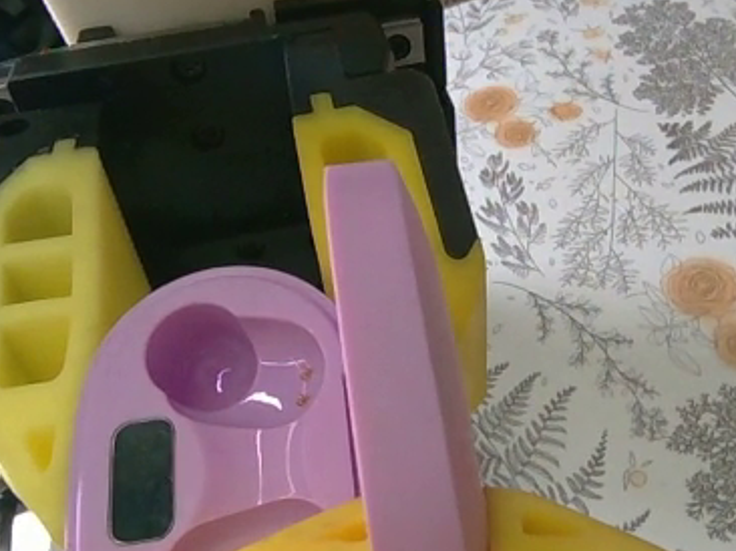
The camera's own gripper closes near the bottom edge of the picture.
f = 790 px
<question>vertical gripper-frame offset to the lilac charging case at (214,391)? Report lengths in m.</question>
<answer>up by 0.005</answer>
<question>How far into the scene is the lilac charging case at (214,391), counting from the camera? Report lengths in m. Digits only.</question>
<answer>0.111</answer>
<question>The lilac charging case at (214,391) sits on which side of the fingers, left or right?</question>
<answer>left</answer>
